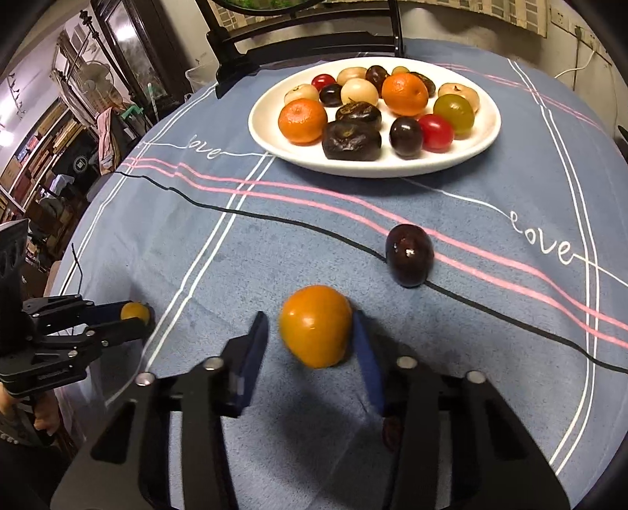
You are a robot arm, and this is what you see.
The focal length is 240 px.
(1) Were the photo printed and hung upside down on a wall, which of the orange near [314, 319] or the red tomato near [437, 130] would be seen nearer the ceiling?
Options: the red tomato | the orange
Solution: the orange
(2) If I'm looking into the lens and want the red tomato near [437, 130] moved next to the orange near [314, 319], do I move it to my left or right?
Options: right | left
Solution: right
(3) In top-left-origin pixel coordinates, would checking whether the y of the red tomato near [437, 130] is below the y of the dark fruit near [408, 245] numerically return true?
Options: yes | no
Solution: yes
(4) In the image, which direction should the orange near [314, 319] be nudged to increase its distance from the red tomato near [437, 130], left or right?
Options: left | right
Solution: left
